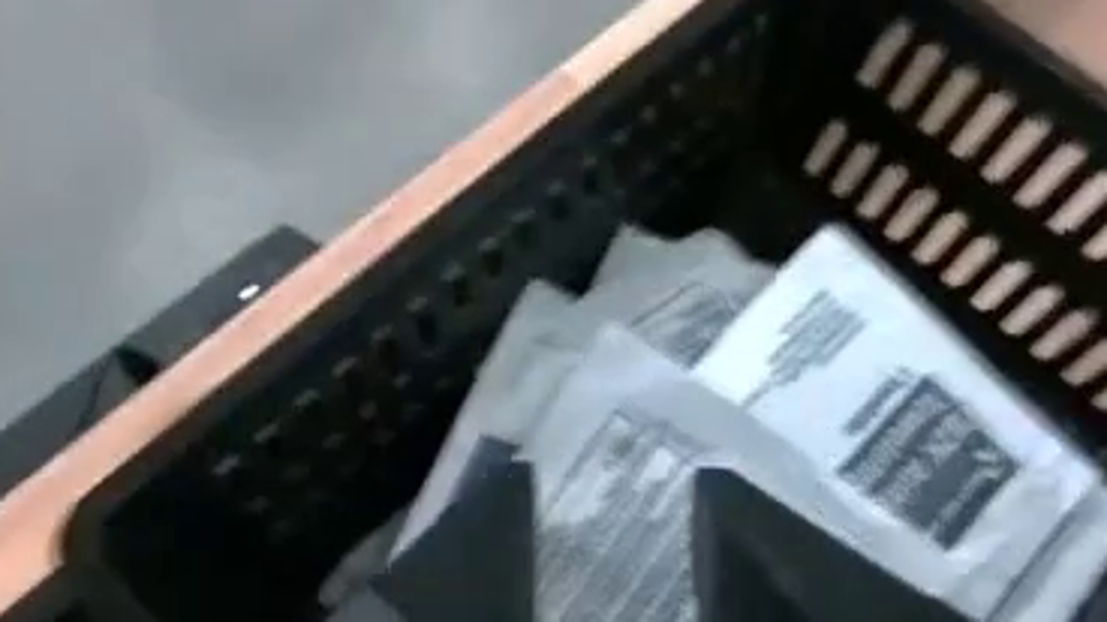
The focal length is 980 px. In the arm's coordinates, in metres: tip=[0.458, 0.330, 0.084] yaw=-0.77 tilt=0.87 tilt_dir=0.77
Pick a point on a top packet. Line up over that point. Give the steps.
Top packet: pixel (627, 527)
Spot straight below the gripper: (629, 536)
Offset right in the picture ≈ 0.000 m
Offset up in the picture ≈ 0.001 m
Picture right, in the arm's axes = (cos(yaw), sin(yaw)) = (cos(-0.77), sin(-0.77)) = (0.718, -0.696)
Picture up, in the arm's axes = (-sin(yaw), cos(yaw)) = (0.696, 0.718)
Move = offset right * picture right + offset up * picture up = 0.000 * (0.718, -0.696) + 0.001 * (0.696, 0.718) = (0.001, 0.001) m
Goal = tip + move = (0.458, 0.330) + (0.001, 0.001) = (0.459, 0.331) m
Distance to move = sqrt(0.001^2 + 0.001^2) = 0.001 m
Lined up before moving (within 0.02 m)? 0.001 < 0.02, so yes
